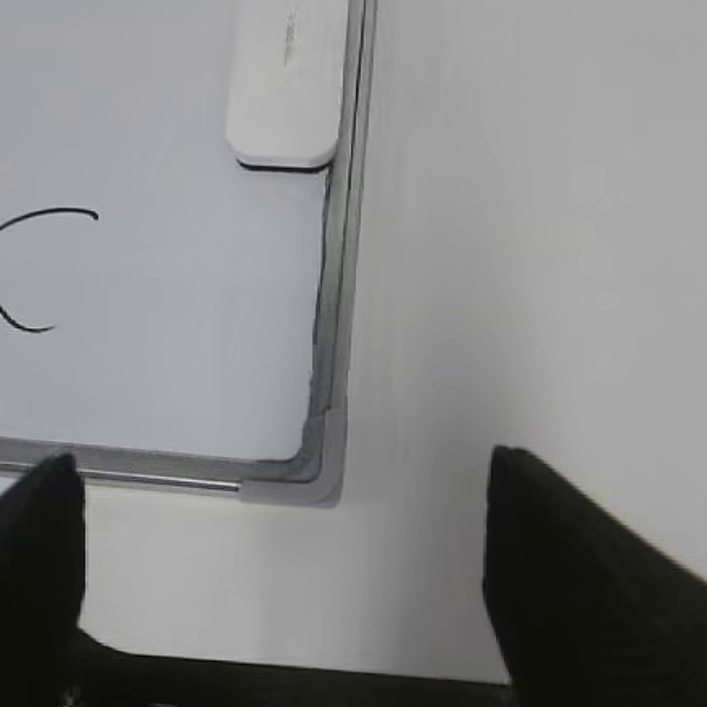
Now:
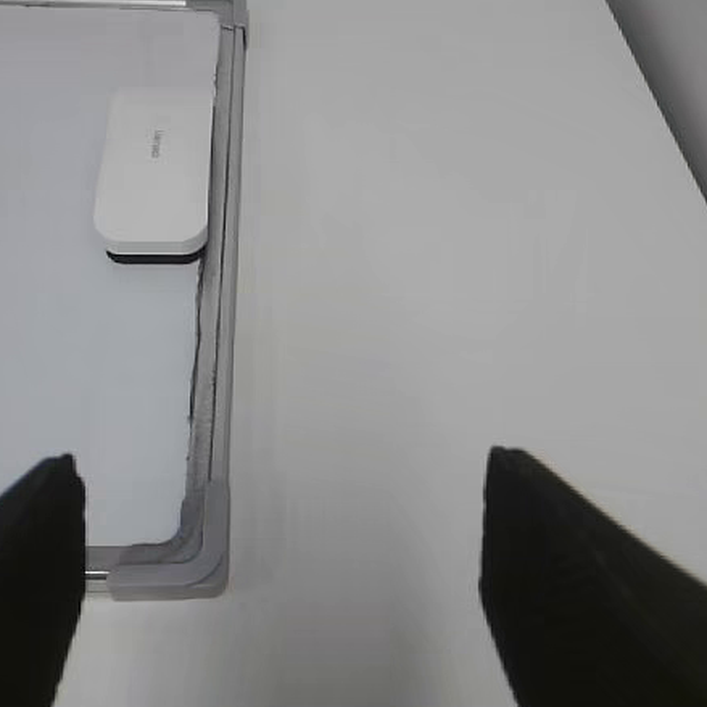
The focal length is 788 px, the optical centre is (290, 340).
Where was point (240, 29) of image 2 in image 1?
out of view
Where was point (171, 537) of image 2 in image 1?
[294, 455]
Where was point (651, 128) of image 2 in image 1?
out of view
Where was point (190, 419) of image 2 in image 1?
[313, 343]
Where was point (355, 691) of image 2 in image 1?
[450, 607]
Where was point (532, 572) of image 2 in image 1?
on the gripper
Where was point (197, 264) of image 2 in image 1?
[324, 174]
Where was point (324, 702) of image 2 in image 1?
[422, 613]
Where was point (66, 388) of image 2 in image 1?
[198, 303]
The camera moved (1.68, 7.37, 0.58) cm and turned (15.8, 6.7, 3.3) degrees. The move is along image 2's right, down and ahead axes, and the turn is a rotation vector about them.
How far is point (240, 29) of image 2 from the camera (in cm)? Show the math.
In image 1: out of view, so can't triangulate
Estimated depth ≈ 57.7 cm
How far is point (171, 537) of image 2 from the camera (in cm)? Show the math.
In image 1: (294, 455)
Lens distortion: small
With the camera's turn undone = (294, 455) rotated by (-15.8, -6.7, -3.3) degrees = (211, 696)
Shift in y = 696 - 537 = 159 px
Pixels from centre = 696 - 340 = 356 px
Depth = (focal length · move down - pixels from centre · move ahead) / shift = (788 · 7.37 - 356 · 0.58) / 159 = (5807.56 - 206.48) / 159 = 5601.08 / 159 = 35.2 cm
